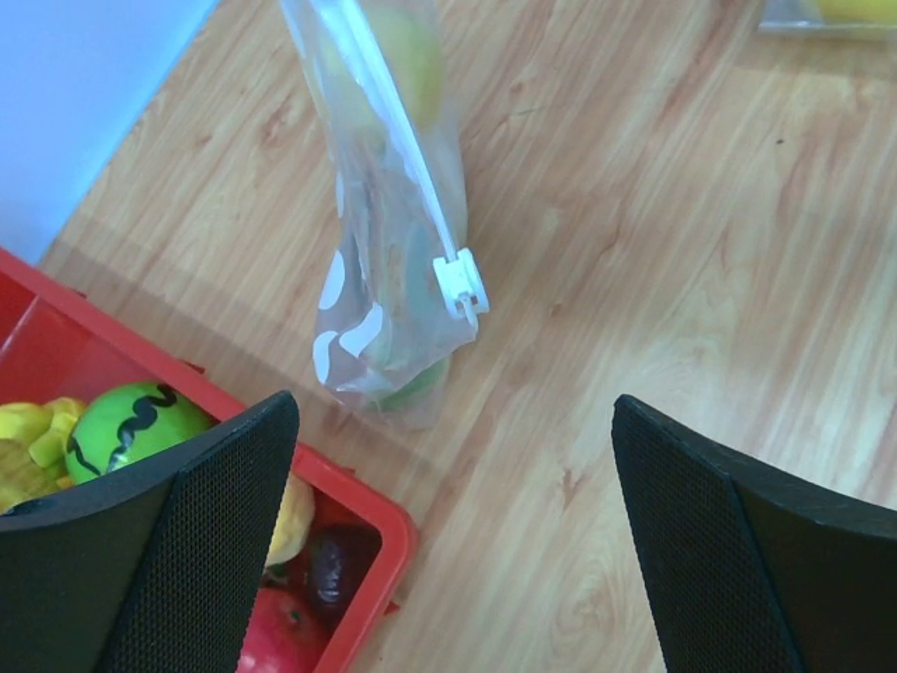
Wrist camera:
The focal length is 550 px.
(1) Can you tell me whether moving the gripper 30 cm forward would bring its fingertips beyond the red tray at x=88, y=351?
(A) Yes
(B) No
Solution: A
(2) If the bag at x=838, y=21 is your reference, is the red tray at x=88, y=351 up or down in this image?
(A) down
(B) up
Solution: A
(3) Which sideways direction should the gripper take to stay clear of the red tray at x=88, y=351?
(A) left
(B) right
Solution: B
